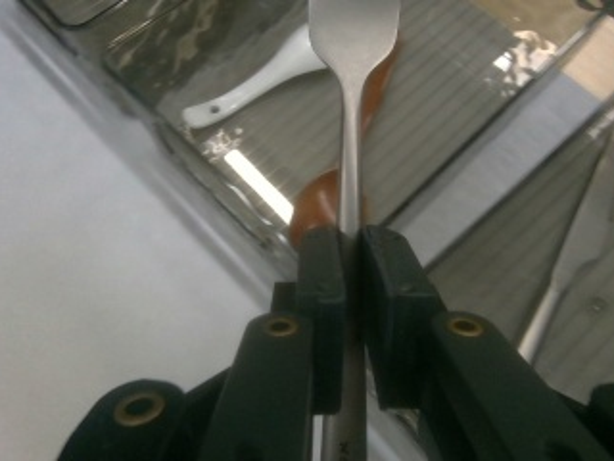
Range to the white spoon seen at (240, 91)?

0.272 m

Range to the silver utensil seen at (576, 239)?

0.244 m

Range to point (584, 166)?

0.261 m

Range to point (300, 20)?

0.292 m

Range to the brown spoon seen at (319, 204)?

0.232 m

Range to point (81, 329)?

0.230 m

